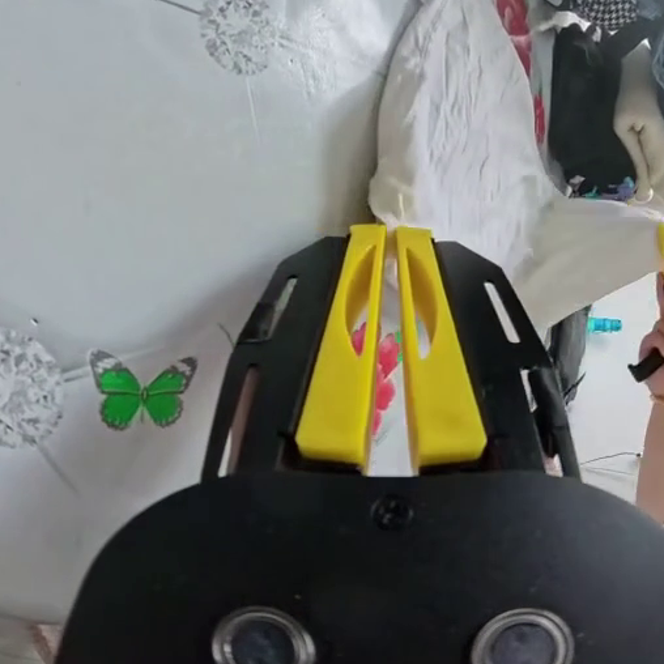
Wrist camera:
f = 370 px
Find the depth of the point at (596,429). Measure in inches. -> Roughly 62 inches from the viewpoint.
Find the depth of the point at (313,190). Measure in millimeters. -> Its depth is about 143 millimeters.
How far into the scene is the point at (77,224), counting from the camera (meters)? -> It's roughly 0.08 meters from the lens.
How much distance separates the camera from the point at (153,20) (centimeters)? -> Maybe 7 centimeters.
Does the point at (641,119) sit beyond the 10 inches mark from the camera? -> yes
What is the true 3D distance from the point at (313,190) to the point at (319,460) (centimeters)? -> ~11 centimeters
